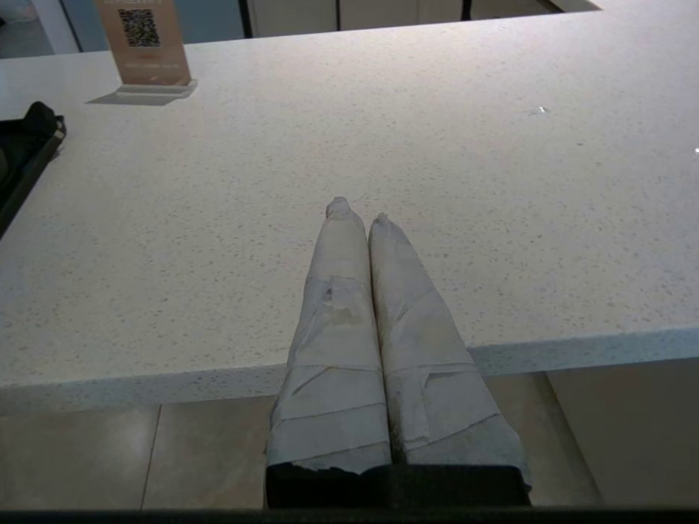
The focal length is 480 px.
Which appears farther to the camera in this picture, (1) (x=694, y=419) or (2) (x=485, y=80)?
(1) (x=694, y=419)

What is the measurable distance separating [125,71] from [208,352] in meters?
0.47

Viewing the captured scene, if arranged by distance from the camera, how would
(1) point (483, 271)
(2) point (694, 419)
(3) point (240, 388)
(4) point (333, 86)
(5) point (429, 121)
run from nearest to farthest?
(3) point (240, 388) → (1) point (483, 271) → (5) point (429, 121) → (4) point (333, 86) → (2) point (694, 419)

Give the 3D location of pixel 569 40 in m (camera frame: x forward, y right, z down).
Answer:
(0.678, 0.304, -0.307)

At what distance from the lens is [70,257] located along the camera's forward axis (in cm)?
38.4

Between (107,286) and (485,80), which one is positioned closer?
(107,286)

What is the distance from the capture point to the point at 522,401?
4.060ft

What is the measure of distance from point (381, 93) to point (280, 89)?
0.13 meters

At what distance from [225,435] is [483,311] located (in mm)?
993

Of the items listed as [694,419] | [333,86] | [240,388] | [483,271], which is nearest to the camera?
[240,388]

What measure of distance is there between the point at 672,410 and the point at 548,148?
1.953 feet

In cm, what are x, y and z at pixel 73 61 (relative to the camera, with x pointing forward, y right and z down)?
(68.3, -40.6, -29.4)

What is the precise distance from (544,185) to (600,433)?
2.636 ft

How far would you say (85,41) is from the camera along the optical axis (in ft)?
5.70

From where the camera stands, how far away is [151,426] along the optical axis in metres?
1.18

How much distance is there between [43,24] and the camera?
5.534ft

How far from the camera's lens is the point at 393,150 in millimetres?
485

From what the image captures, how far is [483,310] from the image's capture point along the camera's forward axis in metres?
0.34

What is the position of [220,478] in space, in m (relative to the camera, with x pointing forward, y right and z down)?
(1.090, -0.301, 0.504)

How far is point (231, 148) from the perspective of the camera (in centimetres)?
49.8

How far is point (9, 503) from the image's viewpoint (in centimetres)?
105.9

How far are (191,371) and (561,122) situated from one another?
44.7 centimetres

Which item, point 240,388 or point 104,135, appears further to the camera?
point 104,135
